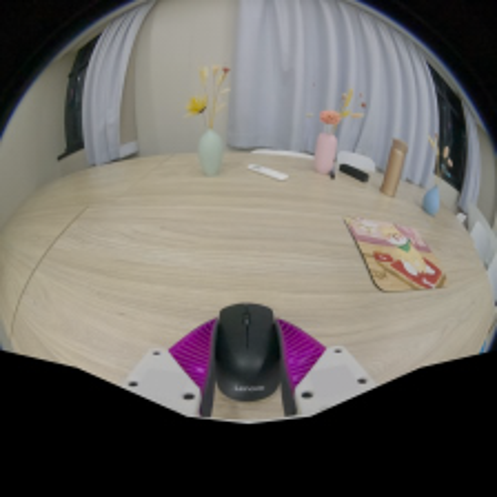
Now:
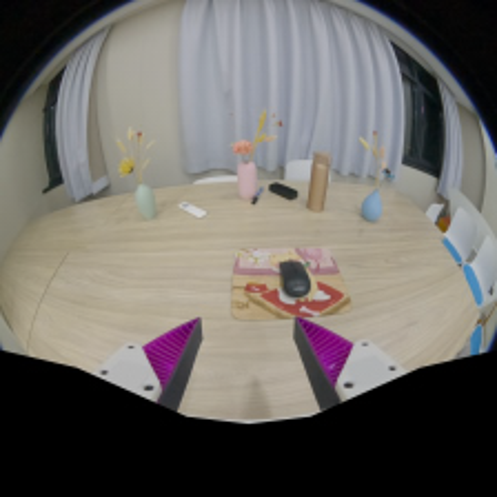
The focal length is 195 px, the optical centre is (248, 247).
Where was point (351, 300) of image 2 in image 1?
[446, 276]
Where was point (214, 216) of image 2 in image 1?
[296, 181]
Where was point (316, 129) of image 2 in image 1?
[366, 125]
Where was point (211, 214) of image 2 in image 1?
[293, 179]
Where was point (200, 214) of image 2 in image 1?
[281, 176]
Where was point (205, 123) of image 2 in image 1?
[259, 98]
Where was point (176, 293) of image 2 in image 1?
[294, 258]
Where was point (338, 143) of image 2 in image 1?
[383, 142]
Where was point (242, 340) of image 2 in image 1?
[395, 315]
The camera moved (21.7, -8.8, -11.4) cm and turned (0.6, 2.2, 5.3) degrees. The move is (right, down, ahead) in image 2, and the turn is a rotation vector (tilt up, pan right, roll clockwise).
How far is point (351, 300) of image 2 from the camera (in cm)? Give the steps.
In image 1: (446, 276)
Lens distortion: too large to triangulate
Estimated depth ≈ 37.6 cm
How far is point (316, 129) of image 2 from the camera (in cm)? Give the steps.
In image 1: (366, 125)
Lens distortion: too large to triangulate
Estimated depth ≈ 105.0 cm
